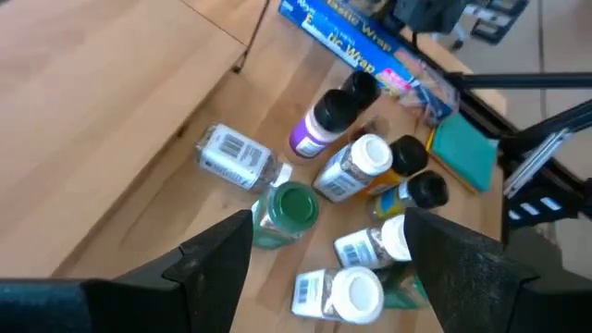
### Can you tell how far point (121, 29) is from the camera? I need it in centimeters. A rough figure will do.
Around 32 centimeters.

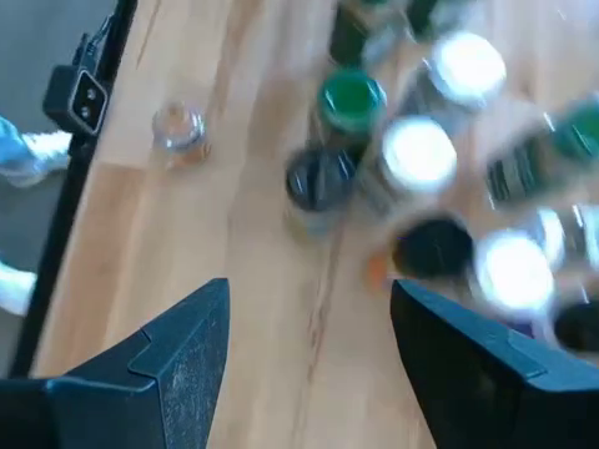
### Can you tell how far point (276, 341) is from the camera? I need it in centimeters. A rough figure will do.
Around 34 centimeters.

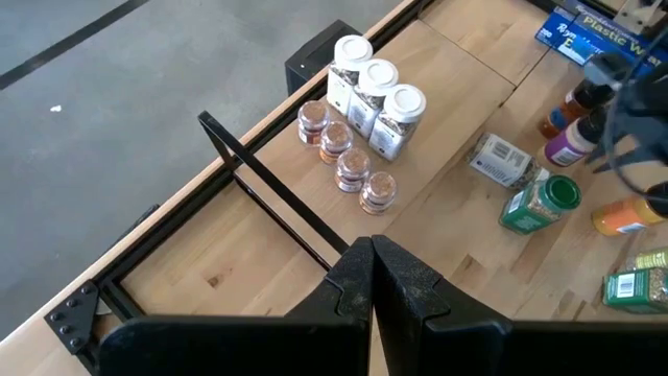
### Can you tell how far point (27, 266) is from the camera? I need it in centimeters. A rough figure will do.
Around 125 centimeters.

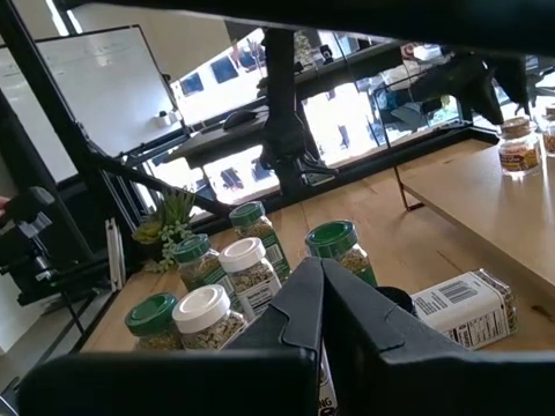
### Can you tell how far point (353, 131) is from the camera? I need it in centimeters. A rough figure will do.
Around 100 centimeters.

